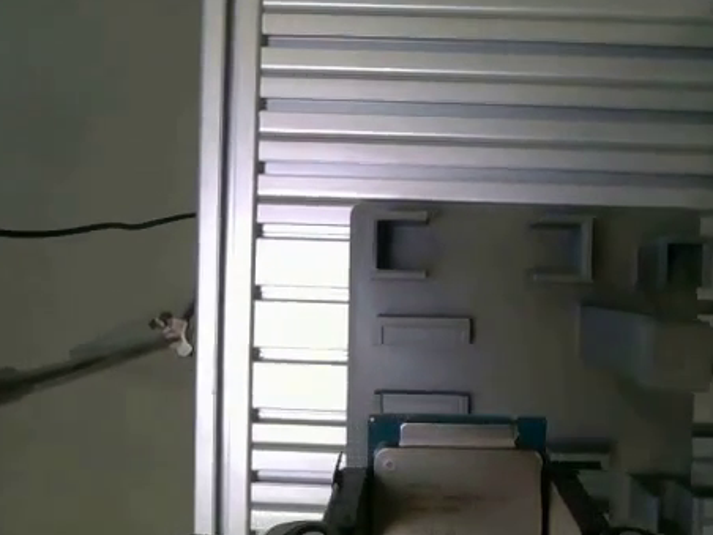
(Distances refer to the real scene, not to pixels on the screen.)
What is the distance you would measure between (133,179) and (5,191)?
26.4 centimetres

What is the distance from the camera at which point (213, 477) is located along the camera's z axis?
405 mm

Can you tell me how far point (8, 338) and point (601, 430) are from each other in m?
1.277

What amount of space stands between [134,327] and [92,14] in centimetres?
63.1

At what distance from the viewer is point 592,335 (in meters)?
0.349

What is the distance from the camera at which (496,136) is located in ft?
1.281

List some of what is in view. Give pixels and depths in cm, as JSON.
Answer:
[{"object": "cpu", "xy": [458, 521], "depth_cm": 15.3}]

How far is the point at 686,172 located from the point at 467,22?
0.546 ft

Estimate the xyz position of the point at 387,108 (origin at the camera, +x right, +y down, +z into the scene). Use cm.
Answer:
(2.0, -10.0, 39.9)

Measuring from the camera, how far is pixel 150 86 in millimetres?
1297

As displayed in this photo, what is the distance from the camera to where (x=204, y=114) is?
40.8cm

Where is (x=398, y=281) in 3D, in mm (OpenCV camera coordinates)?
(26, 9, 388)

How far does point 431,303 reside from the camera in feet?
1.269

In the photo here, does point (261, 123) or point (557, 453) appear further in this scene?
point (261, 123)

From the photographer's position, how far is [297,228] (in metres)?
0.403

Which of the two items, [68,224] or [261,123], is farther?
[68,224]

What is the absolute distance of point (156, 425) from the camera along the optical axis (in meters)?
1.288

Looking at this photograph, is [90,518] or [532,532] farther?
[90,518]
